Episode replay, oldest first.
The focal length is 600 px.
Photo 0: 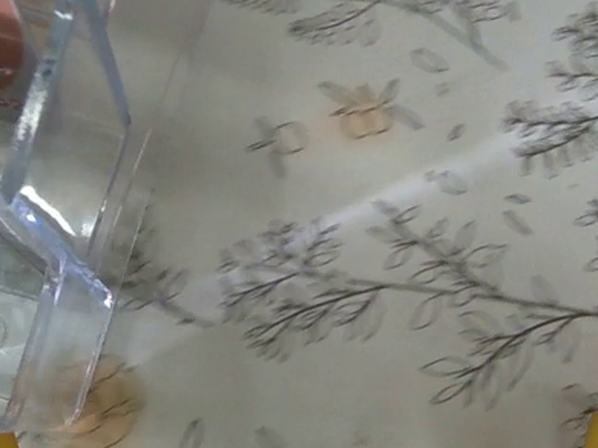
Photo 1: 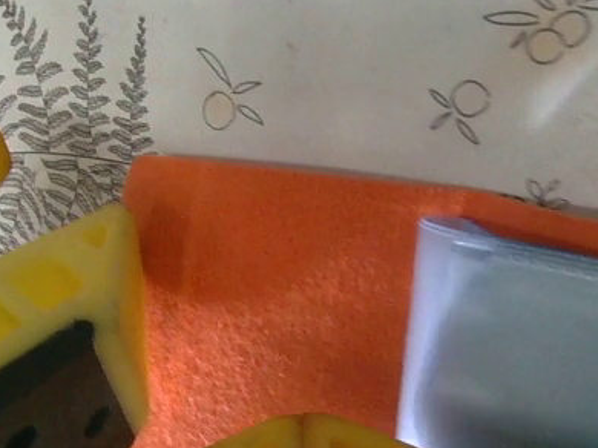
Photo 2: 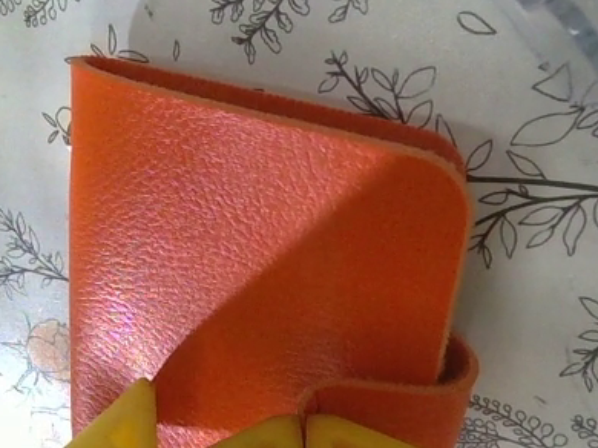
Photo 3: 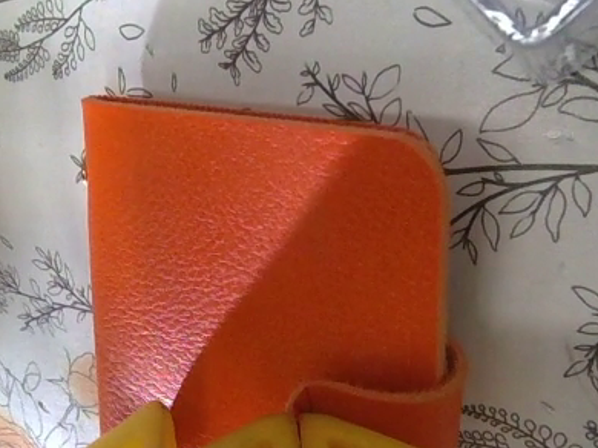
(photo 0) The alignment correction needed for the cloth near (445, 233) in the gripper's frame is 3 centimetres to the right and 2 centimetres up.
